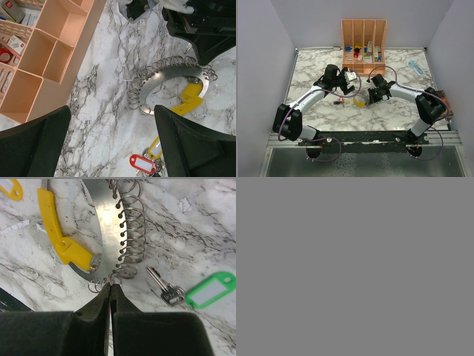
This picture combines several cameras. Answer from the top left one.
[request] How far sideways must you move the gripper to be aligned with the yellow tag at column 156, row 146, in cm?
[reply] Measured sideways from the fingers, the position of the yellow tag at column 156, row 146 is 7.4 cm right.
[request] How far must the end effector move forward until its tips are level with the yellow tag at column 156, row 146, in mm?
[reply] The remaining forward travel before the fingers are even with the yellow tag at column 156, row 146 is 6 mm.
